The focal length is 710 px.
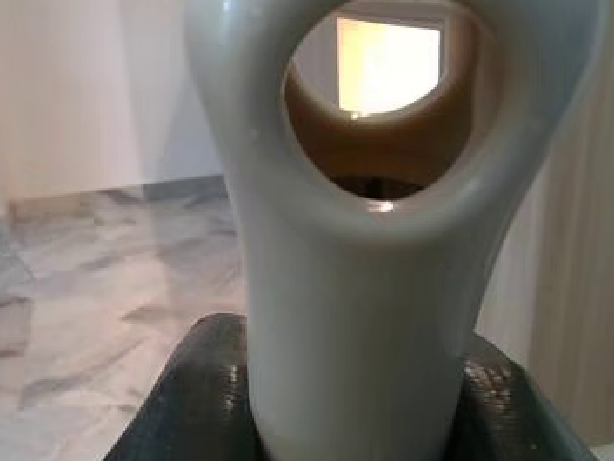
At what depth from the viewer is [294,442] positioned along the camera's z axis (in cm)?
6.4

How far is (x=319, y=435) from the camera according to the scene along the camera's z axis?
0.063 meters

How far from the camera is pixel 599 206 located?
3.534ft

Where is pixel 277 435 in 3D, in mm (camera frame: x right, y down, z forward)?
(-3, 19, 65)

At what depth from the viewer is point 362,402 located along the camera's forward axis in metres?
0.061

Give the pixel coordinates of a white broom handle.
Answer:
(353,315)

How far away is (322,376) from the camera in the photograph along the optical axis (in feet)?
0.197

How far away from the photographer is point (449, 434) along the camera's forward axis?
0.234 ft

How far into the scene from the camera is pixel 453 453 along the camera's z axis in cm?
7.2

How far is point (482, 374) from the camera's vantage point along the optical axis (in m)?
0.077

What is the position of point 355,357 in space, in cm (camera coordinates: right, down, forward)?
(0.4, 1.1, 5.9)
